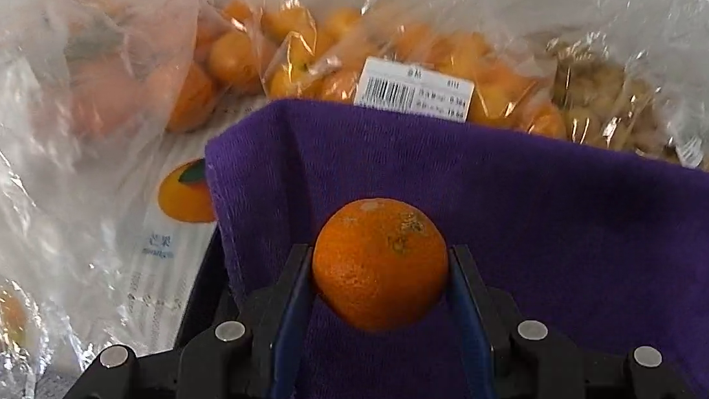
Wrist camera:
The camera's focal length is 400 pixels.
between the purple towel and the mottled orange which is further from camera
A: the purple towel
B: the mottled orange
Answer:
A
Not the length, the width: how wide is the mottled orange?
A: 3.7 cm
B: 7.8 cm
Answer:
A
